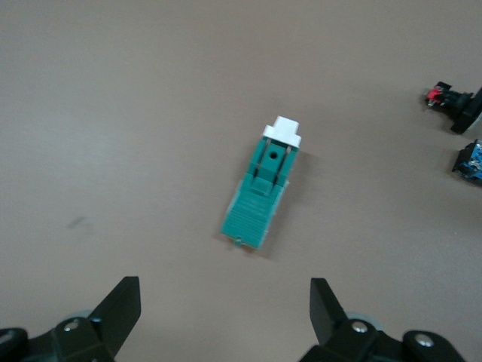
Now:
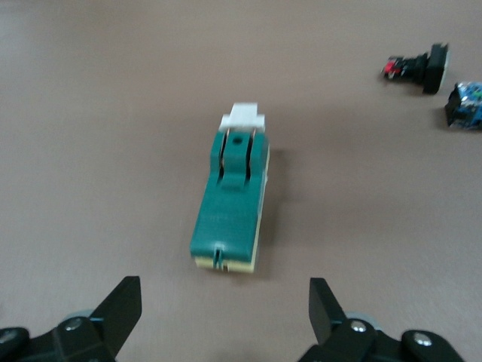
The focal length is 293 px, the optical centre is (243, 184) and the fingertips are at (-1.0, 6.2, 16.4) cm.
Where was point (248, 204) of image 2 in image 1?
[267, 208]
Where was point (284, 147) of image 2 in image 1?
[310, 151]
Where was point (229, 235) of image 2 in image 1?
[248, 228]
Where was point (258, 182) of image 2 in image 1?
[279, 190]
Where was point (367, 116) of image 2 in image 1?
[390, 140]
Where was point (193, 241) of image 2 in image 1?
[221, 227]
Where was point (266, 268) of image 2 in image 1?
[269, 250]
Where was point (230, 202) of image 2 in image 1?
[254, 203]
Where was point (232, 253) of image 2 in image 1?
[247, 242]
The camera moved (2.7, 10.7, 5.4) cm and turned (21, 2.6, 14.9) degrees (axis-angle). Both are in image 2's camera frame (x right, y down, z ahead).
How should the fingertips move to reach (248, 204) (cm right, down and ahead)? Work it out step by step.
Same point in image 1: (267, 208)
Lens distortion: small
Without the rotation = (267, 208) rotated by (-21, -2.6, -14.9) degrees = (276, 317)
Disparity in y = 317 - 204 = 113 px
Pixels from centre = 317 - 184 = 133 px
Depth = (focal length × move down - pixels from centre × move ahead) / disparity = (293 × 10.7 - 133 × 5.4) / 113 = (3135.1 - 718.2) / 113 = 2416.9 / 113 = 21.4 cm
Right of the camera = (x - centre x) × depth / focal length = (248 - 243) × 21.4 / 293 = 0.4 cm
Down from the camera = (y - centre y) × depth / focal length = (204 - 184) × 21.4 / 293 = 1.5 cm
From the fingertips = (right, down, depth) - fingertips = (0.4, 1.5, 21.4) - (-1.0, 6.2, 16.4) = (1.4, -4.7, 5.0) cm
Would the fingertips close on that exact spot? no
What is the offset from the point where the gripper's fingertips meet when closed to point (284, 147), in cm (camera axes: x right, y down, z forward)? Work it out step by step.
Same point in image 1: (310, 151)
Lens distortion: small
Without the rotation = (310, 151) rotated by (-21, -2.6, -14.9) degrees = (300, 244)
Disparity in y = 244 - 147 = 97 px
Pixels from centre = 244 - 184 = 60 px
Depth = (focal length × move down - pixels from centre × move ahead) / disparity = (293 × 10.7 - 60 × 5.4) / 97 = (3135.1 - 324) / 97 = 2811.1 / 97 = 29.0 cm
Right of the camera = (x - centre x) × depth / focal length = (284 - 243) × 29.0 / 293 = 4.1 cm
Down from the camera = (y - centre y) × depth / focal length = (147 - 184) × 29.0 / 293 = -3.7 cm
From the fingertips = (right, down, depth) - fingertips = (4.1, -3.7, 29.0) - (-1.0, 6.2, 16.4) = (5.1, -9.9, 12.6) cm
Would the fingertips close on that exact spot? no
